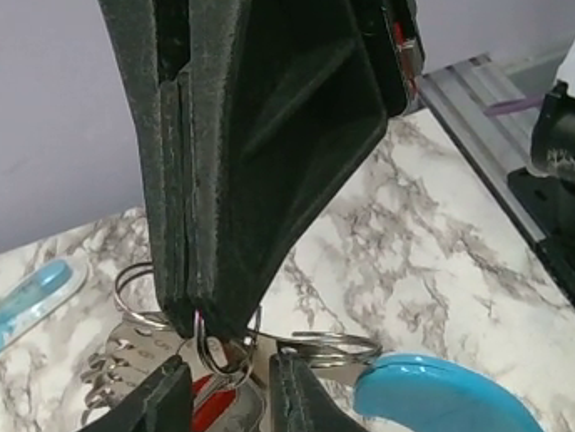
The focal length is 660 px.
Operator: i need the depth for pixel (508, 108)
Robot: Approx. 0.740 m.
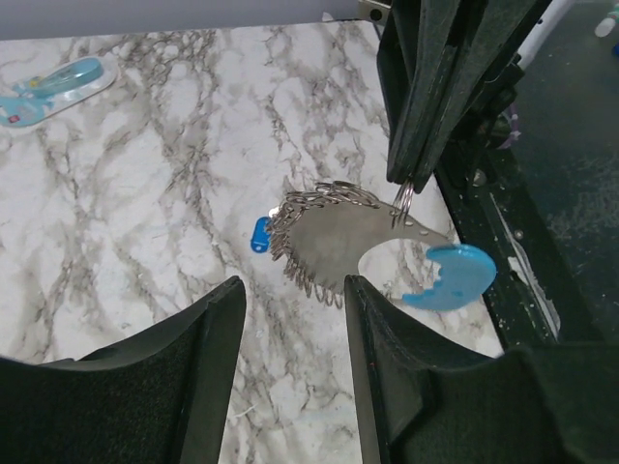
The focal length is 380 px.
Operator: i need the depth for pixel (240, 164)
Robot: Approx. 0.510 m.
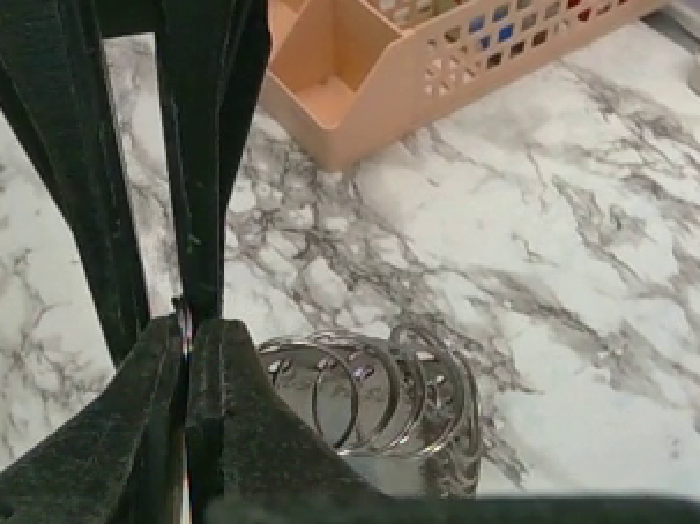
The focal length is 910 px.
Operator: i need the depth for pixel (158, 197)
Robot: Approx. 0.613 m.
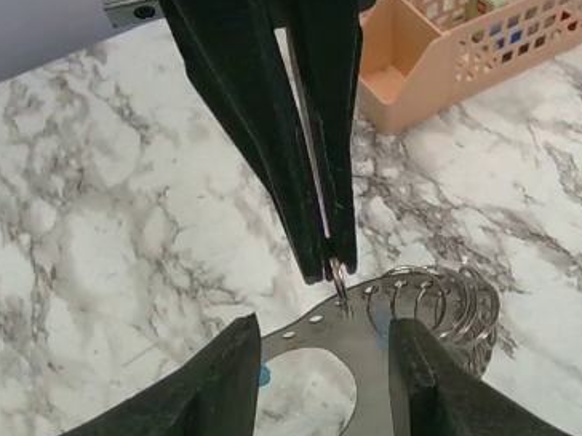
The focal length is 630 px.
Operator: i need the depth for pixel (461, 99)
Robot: Approx. 0.612 m.
